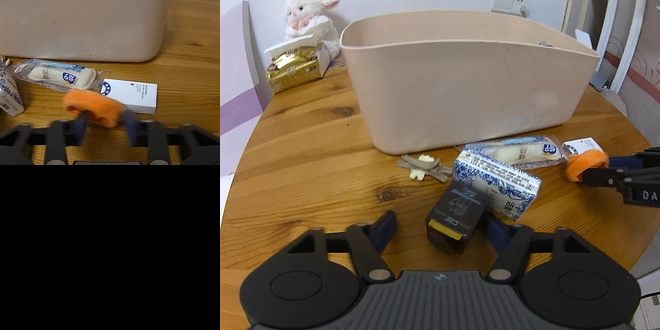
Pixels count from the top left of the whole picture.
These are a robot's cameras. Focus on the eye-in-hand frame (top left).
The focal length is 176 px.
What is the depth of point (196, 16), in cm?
31.6
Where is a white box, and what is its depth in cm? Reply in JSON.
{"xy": [131, 96], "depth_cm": 18.2}
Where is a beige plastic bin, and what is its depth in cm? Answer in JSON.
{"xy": [74, 11], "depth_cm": 16.7}
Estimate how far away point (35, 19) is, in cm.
17.9
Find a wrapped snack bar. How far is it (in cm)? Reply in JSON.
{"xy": [60, 75], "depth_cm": 19.9}
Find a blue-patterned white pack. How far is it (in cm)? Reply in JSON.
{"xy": [4, 86], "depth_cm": 16.2}
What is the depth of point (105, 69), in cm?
23.0
